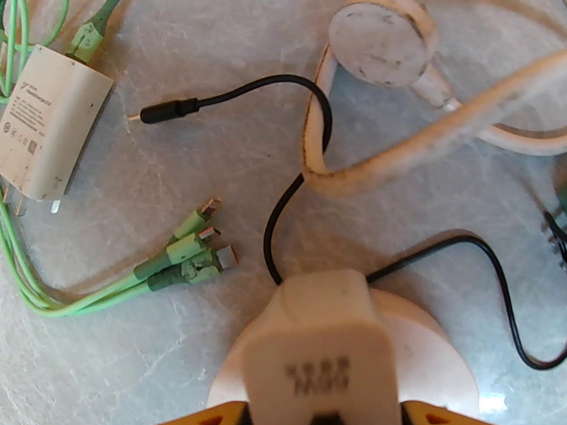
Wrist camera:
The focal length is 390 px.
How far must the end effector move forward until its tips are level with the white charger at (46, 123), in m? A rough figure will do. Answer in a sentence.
Along the gripper's pointing direction, the white charger at (46, 123) lies ahead of the fingertips by 0.06 meters.
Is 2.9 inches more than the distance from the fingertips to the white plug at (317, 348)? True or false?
true
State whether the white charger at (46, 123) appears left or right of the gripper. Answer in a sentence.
To bring the tool in line with the white charger at (46, 123), nudge it left.
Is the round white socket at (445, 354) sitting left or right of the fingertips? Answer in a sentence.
With the gripper as reference, the round white socket at (445, 354) sits to the right.
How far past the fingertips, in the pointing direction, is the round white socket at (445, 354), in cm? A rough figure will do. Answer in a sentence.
Along the tool axis, the round white socket at (445, 354) sits beyond the tool tip by 2 centimeters.
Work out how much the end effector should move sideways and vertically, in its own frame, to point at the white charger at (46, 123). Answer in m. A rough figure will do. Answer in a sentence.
It's 0.10 meters to the left and 0.06 meters up in the gripper's frame.
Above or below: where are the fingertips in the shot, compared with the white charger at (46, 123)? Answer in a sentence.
In the shot, the fingertips are below the white charger at (46, 123).
